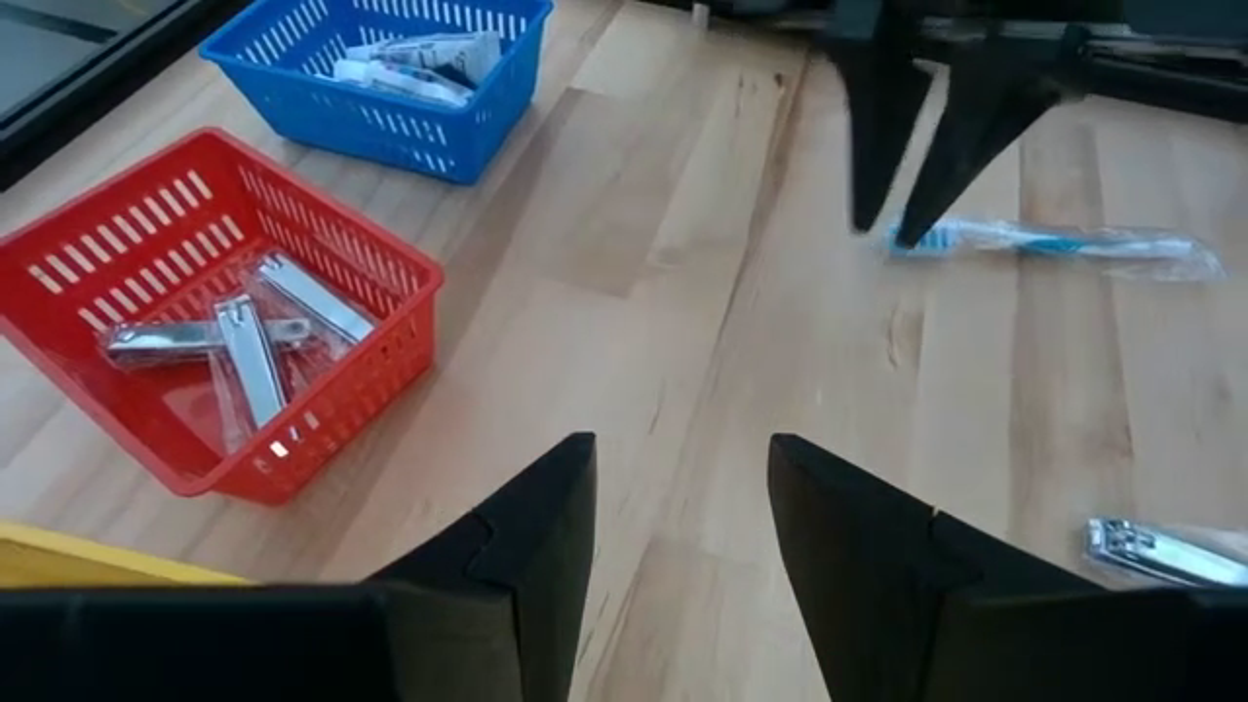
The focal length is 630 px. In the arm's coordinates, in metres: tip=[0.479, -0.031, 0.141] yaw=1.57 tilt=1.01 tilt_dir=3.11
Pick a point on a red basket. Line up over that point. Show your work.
Red basket: at (137, 254)
Going straight down, the gripper lands at: (638, 660)
Error right in the picture ≈ -0.223 m
Error up in the picture ≈ 0.153 m
Picture right, in the arm's axes = (cos(yaw), sin(yaw)) = (cos(1.57), sin(1.57)) = (0.001, 1.000)
Picture up, in the arm's axes = (-sin(yaw), cos(yaw)) = (-1.000, 0.001)
Move = error right * picture right + error up * picture up = -0.223 * (0.001, 1.000) + 0.153 * (-1.000, 0.001) = (-0.153, -0.223) m
Goal = tip + move = (0.479, -0.031) + (-0.153, -0.223) = (0.326, -0.254) m
Distance to move = sqrt((-0.153)^2 + (-0.223)^2) = 0.270 m
Lined up before the move (within 0.02 m)? 0.270 >= 0.02, so no
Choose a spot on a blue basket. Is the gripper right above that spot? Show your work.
Blue basket: at (275, 49)
Going straight down, the gripper lands at: (638, 660)
Error right in the picture ≈ -0.205 m
Error up in the picture ≈ 0.300 m
Picture right, in the arm's axes = (cos(yaw), sin(yaw)) = (cos(1.57), sin(1.57)) = (0.001, 1.000)
Picture up, in the arm's axes = (-sin(yaw), cos(yaw)) = (-1.000, 0.001)
Move = error right * picture right + error up * picture up = -0.205 * (0.001, 1.000) + 0.300 * (-1.000, 0.001) = (-0.300, -0.205) m
Goal = tip + move = (0.479, -0.031) + (-0.300, -0.205) = (0.179, -0.236) m
Distance to move = sqrt((-0.300)^2 + (-0.205)^2) = 0.363 m
Lined up (within 0.02 m)? 0.363 >= 0.02, so no
